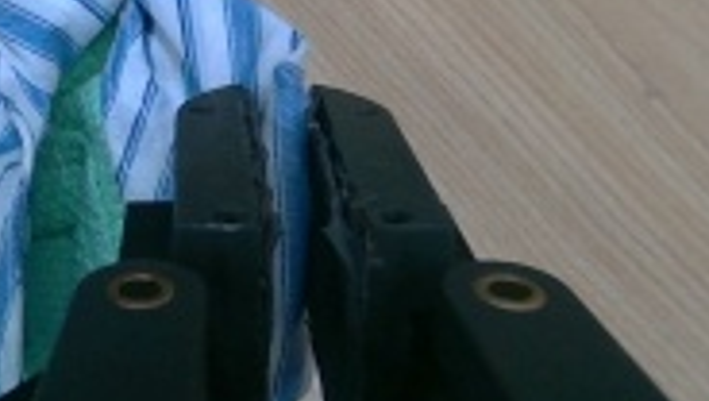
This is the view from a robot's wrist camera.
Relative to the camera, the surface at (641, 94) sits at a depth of 7.7 inches.
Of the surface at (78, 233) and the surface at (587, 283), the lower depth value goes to the surface at (78, 233).
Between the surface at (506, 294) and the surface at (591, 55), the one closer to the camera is the surface at (506, 294).
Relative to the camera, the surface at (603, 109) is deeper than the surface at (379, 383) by 4.5 inches.
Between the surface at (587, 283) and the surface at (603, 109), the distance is 1.5 inches.
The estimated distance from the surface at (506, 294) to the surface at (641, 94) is 5.3 inches.
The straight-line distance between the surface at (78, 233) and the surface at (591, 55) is 5.3 inches.
